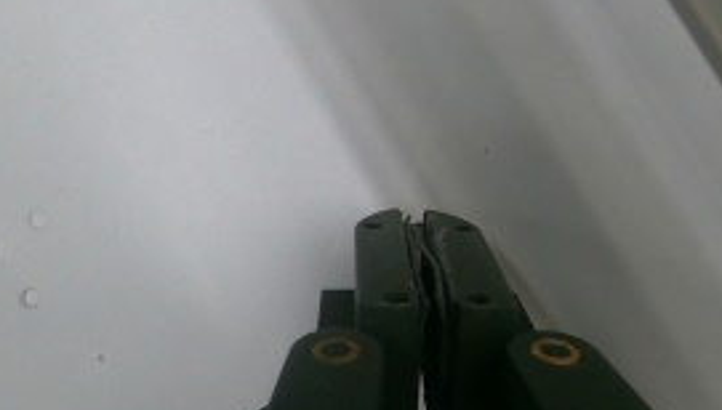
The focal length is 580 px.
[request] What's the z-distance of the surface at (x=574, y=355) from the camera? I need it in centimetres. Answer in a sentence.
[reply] The z-distance from the camera to the surface at (x=574, y=355) is 7.1 cm.
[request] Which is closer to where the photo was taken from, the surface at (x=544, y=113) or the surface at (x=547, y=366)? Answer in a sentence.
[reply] The nearer to the camera, of the surface at (x=544, y=113) and the surface at (x=547, y=366), is the surface at (x=547, y=366).
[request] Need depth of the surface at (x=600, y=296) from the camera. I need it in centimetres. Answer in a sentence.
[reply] The estimated depth of the surface at (x=600, y=296) from the camera is 10.9 cm.
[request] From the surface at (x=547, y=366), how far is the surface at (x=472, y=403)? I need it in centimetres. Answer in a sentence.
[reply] A straight line from the surface at (x=547, y=366) to the surface at (x=472, y=403) would be 1.4 cm long.
